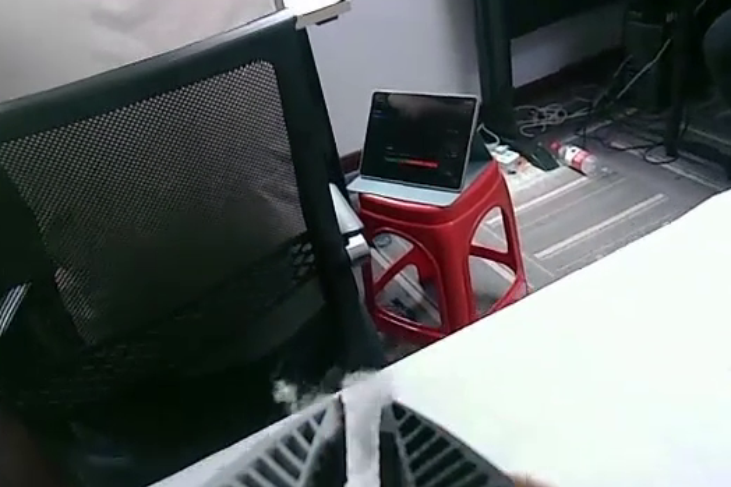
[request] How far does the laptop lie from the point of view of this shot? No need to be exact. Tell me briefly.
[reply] About 4 feet.
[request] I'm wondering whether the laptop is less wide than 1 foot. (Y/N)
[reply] Y
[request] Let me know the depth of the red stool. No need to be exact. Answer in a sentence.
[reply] Its depth is about 4 feet.
